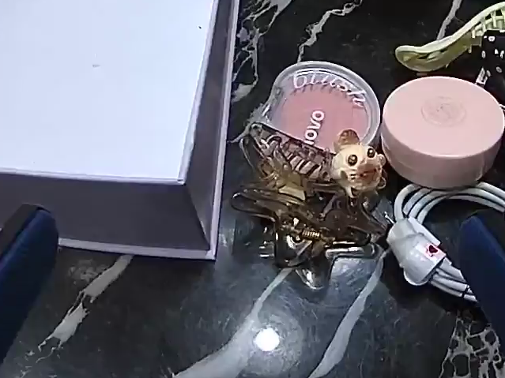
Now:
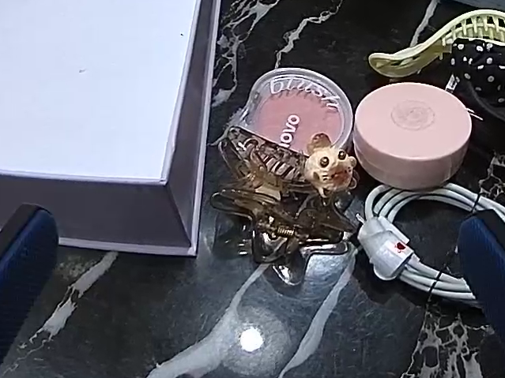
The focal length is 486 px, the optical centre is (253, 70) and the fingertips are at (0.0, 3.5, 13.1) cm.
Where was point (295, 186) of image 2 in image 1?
[320, 186]
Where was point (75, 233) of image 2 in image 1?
[87, 235]
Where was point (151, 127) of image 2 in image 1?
[168, 124]
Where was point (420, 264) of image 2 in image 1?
[452, 268]
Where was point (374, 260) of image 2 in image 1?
[405, 264]
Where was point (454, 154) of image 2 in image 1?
[487, 151]
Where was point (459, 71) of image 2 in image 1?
[490, 64]
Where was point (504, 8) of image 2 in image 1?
out of view
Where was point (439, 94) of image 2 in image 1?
[470, 88]
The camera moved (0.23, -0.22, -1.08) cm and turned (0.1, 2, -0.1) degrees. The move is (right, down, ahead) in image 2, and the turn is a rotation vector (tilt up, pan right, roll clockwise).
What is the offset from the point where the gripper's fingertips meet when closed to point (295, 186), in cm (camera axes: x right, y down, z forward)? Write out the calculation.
Same point in image 1: (320, 186)
Lens distortion: small
With the camera's turn undone = (320, 186) rotated by (-0.1, -2, 0.1) degrees = (303, 187)
Shift in x = 303 - 295 = 8 px, too small to triangulate
Estimated depth ≈ 18.4 cm
Right of the camera = (x - centre x) · depth / focal length = (295 - 253) · 18.4 / 486 = 1.6 cm
Down from the camera = (y - centre y) · depth / focal length = (186 - 70) · 18.4 / 486 = 4.4 cm
Offset = (right, down, depth) - fingertips = (1.6, 4.4, 18.4) - (0.0, 3.5, 13.1) = (1.6, 0.9, 5.3) cm
Between the fingers? no
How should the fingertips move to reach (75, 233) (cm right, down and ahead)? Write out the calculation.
Same point in image 1: (87, 235)
Lens distortion: too large to triangulate
Estimated depth ≈ 17.8 cm
Right of the camera ≈ -7.2 cm
Down from the camera ≈ 6.5 cm
Offset = (right, down, depth) - fingertips = (-7.2, 6.5, 17.8) - (0.0, 3.5, 13.1) = (-7.2, 3.0, 4.7) cm
Between the fingers? no
